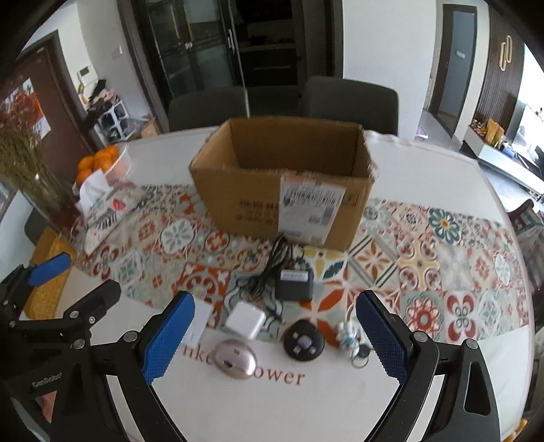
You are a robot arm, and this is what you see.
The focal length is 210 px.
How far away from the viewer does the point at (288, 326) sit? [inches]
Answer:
about 11 in
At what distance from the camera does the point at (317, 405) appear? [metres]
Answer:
about 0.21 m
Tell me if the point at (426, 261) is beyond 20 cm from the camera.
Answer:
yes
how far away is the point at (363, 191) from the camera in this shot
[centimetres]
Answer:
about 22 cm
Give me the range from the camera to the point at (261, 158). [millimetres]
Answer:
about 389 mm
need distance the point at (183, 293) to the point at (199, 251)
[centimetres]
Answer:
about 27 cm
